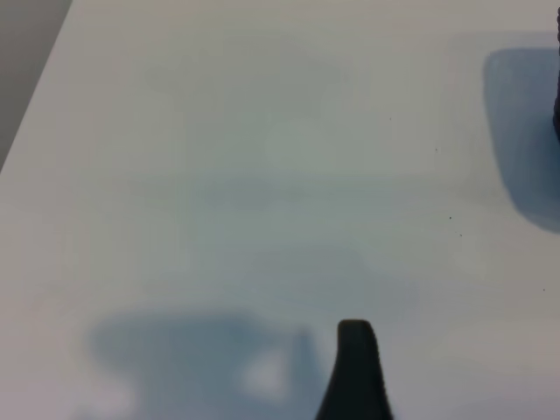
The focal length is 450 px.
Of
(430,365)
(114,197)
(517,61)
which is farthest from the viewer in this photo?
(517,61)

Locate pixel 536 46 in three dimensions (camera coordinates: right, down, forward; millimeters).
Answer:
(247, -149, 448)

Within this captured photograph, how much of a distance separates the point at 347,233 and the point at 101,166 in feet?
0.681

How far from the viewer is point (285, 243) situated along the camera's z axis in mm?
334

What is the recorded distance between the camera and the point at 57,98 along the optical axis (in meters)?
0.416

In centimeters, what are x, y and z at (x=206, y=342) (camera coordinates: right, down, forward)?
(-5.2, 9.4, 29.6)

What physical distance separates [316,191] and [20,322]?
0.227 m

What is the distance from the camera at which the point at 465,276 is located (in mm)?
318

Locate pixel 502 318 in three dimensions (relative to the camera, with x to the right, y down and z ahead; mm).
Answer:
(144, 79, 302)

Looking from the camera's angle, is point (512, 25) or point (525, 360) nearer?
point (525, 360)

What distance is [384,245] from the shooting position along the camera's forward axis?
0.332 meters

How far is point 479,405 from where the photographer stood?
27.2 centimetres

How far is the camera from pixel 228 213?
1.142ft

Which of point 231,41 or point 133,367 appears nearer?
point 133,367

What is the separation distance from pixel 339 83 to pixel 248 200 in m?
0.151

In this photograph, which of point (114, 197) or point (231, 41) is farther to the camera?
point (231, 41)

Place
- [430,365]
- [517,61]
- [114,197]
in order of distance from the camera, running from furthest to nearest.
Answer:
[517,61], [114,197], [430,365]

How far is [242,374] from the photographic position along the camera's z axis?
0.285 meters

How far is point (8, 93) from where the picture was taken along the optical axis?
23.90 inches

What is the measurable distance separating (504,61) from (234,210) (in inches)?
11.81

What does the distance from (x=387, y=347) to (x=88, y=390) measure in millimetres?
188

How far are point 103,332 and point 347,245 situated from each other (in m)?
0.177

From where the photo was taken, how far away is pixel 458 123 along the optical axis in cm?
39.5
